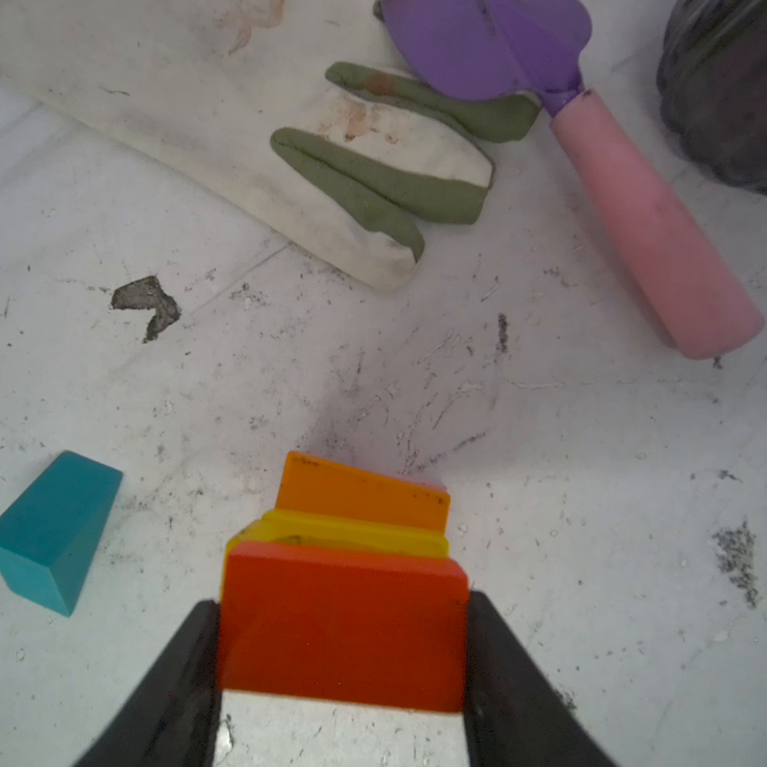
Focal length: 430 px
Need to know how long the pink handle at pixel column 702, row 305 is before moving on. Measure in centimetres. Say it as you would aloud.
Ten centimetres.

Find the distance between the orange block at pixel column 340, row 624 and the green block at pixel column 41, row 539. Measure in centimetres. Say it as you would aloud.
Thirteen centimetres.

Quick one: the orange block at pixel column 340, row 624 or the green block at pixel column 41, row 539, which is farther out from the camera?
The green block.

